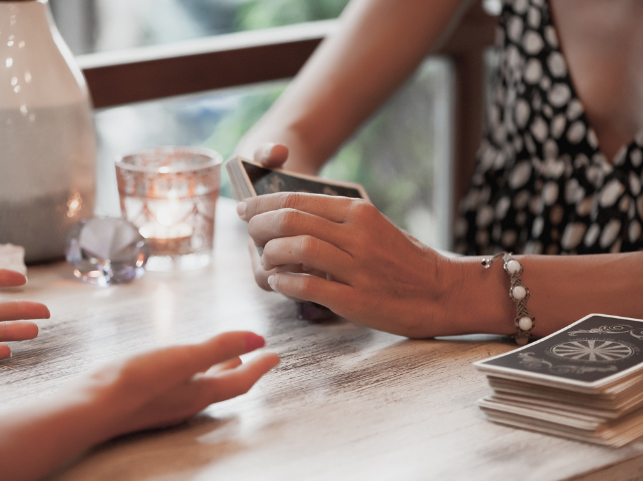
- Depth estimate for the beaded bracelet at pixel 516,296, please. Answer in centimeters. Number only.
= 78.3
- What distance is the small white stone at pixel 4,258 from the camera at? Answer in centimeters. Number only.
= 89.2
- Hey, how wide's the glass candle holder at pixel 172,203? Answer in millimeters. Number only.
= 80
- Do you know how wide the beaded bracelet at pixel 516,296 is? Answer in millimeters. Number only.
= 13
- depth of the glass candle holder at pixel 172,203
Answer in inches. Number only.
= 36.3
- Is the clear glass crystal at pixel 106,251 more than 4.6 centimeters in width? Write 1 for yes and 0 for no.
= 1
